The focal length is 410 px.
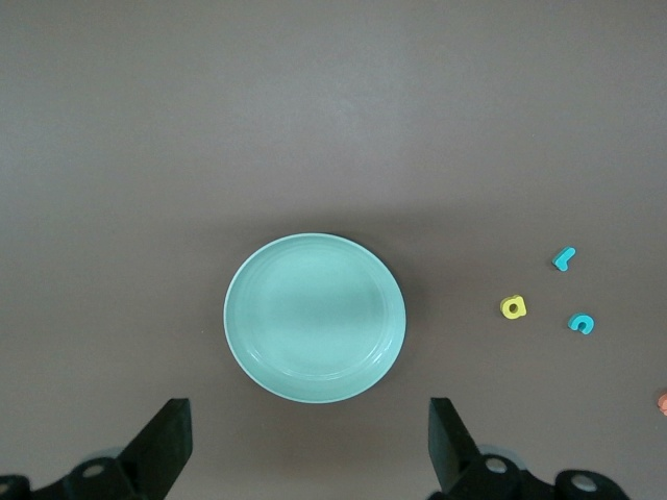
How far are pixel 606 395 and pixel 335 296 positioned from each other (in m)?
0.346

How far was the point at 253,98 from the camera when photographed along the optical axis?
0.408 meters

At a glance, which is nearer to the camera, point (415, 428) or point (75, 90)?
point (75, 90)

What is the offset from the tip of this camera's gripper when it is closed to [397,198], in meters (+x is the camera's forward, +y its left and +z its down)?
(0.265, -0.075, -0.122)

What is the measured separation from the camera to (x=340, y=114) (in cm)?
41.0

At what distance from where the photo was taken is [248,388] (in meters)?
0.485

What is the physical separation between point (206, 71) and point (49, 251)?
10.56 inches

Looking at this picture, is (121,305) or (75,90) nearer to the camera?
(75,90)

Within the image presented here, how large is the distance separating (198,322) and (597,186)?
462 mm

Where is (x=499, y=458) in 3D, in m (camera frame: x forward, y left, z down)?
(0.105, -0.043, 0.054)

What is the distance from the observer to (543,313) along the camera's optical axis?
0.456 meters

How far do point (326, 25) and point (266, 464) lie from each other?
0.510 meters

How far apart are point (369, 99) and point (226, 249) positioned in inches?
8.64

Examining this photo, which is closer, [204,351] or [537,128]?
[537,128]

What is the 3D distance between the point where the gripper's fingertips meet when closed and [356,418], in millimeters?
357

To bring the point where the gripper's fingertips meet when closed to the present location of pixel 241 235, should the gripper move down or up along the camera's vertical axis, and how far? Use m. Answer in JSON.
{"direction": "up", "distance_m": 0.083}

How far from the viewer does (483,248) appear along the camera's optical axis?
440 mm

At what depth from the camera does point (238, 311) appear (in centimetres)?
44.7

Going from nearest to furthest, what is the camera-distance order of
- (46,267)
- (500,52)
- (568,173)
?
(500,52)
(568,173)
(46,267)

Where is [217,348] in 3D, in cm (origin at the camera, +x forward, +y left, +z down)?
(47.3, 14.0, 11.0)

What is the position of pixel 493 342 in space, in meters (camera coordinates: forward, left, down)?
(0.465, -0.181, 0.101)

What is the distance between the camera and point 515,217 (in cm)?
43.2

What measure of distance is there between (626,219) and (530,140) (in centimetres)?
13.8

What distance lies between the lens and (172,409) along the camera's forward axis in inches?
5.43

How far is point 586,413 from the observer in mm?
484

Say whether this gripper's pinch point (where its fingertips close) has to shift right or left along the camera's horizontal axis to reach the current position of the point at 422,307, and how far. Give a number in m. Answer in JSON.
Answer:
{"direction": "right", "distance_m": 0.107}

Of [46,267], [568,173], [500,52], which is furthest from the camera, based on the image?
[46,267]
